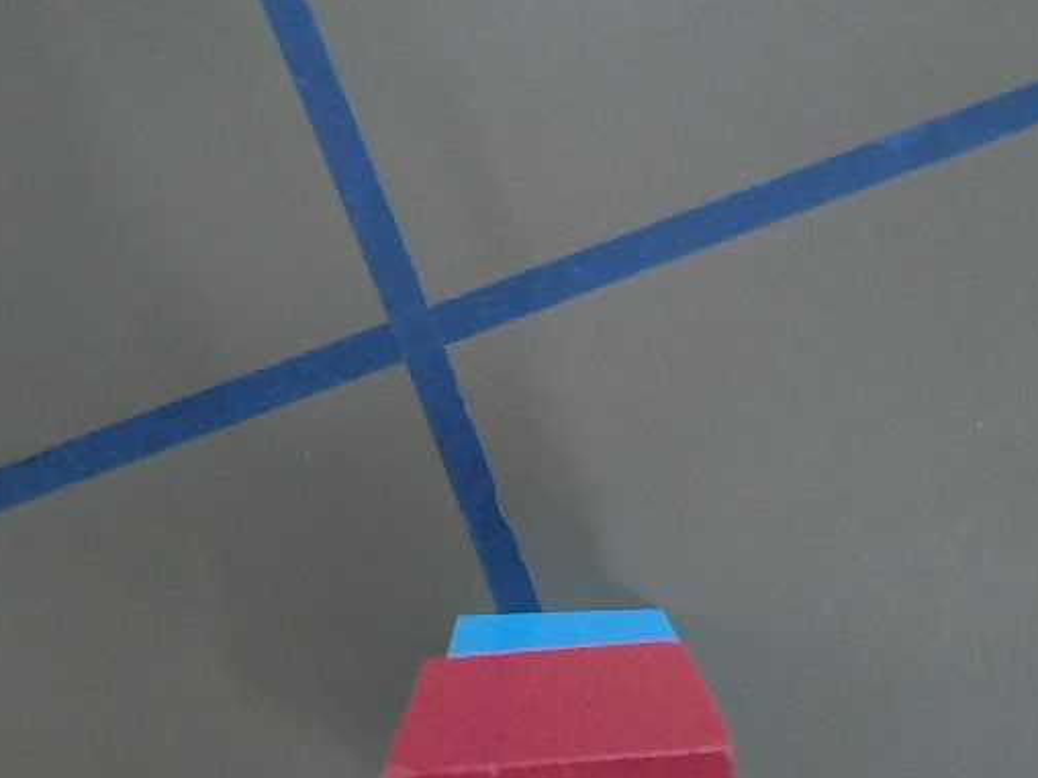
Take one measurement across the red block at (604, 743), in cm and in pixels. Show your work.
Real size ≈ 5.0 cm
Edge pixels: (395, 743), (730, 743)
Size in pixels = 730 - 395 = 335 px
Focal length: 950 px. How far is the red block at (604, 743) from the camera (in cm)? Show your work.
Depth = focal length * real size / size in pixels = 950 * 5.0 / 335 = 14.2 cm
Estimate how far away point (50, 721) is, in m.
0.225
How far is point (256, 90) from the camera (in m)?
0.225
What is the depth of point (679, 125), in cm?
23.0
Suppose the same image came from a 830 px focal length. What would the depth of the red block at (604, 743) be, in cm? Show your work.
Depth = focal length * real size / size in pixels = 830 * 5.0 / 335 = 12.4 cm
